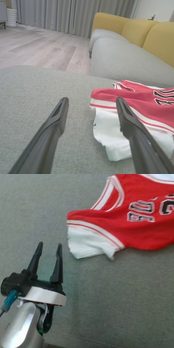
far object point (172,18) vs the white sleeve @ (111,131): point (172,18)
distance from camera to point (109,61): 0.67 m
camera range to point (114,8): 3.15 m
point (79,48)/point (112,66) farther from lens: point (79,48)
